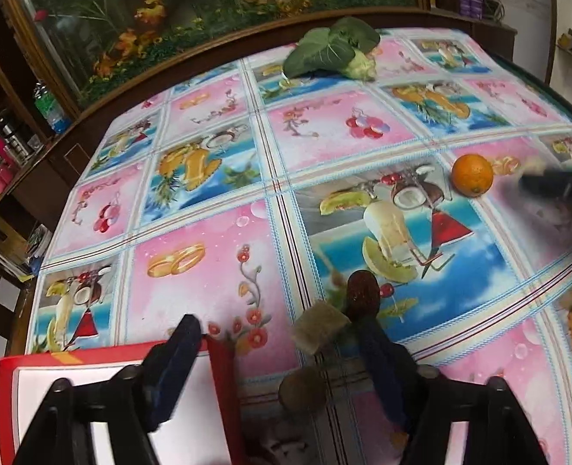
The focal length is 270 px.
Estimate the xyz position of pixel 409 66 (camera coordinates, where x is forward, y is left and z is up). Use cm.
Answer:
(31.7, -18.7, 25.3)

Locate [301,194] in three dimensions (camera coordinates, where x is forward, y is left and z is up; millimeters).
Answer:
(198, -12, 28)

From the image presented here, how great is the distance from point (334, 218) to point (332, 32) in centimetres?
28.2

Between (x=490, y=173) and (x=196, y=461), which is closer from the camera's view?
(x=196, y=461)

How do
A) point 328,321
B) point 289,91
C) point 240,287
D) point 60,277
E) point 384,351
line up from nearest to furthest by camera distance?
point 384,351 < point 328,321 < point 240,287 < point 60,277 < point 289,91

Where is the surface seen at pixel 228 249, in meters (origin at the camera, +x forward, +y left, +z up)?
(0.184, 0.040, -0.012)

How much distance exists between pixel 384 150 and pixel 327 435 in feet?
0.688

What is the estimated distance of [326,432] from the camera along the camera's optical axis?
103mm

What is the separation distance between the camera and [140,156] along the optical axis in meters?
0.315

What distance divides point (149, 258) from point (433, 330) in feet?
0.685

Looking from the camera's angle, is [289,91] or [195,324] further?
[289,91]

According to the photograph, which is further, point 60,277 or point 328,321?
point 60,277

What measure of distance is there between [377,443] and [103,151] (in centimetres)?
50.3

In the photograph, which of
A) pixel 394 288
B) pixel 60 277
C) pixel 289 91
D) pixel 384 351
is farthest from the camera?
pixel 289 91

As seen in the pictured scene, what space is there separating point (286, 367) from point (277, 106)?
280mm

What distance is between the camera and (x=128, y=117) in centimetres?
42.1

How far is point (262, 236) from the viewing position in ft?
0.603

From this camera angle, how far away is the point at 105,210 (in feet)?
0.851

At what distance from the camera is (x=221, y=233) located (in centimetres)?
19.5

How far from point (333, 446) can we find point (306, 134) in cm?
24.8

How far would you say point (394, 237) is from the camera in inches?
6.29

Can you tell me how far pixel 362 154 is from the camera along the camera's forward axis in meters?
0.212

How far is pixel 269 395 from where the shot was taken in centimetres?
12.1
